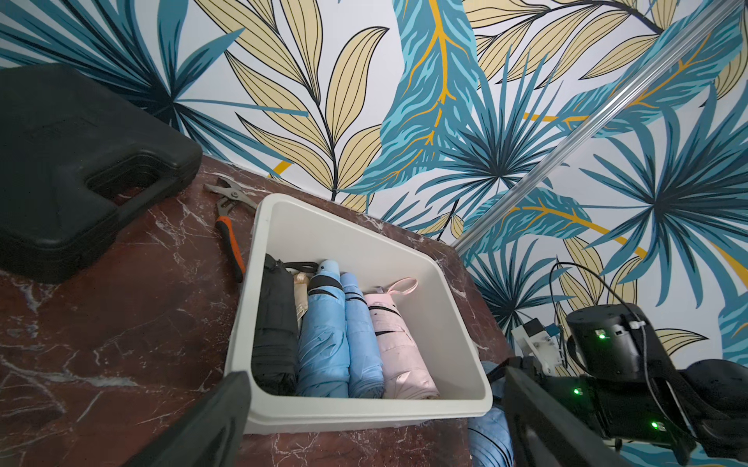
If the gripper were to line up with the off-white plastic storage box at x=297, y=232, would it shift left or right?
left
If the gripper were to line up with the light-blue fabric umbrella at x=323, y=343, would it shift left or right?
left
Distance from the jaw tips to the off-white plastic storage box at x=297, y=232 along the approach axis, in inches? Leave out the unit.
9.4
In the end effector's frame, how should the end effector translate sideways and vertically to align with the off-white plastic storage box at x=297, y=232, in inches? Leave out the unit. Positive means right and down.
-3.8, 2.5
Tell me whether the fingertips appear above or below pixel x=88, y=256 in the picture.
Below.
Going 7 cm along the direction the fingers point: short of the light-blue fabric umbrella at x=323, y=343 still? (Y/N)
Y.
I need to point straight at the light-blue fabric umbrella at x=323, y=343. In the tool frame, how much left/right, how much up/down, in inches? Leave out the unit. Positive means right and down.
-2.1, 5.5
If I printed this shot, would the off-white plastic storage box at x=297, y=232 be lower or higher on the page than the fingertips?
Higher.
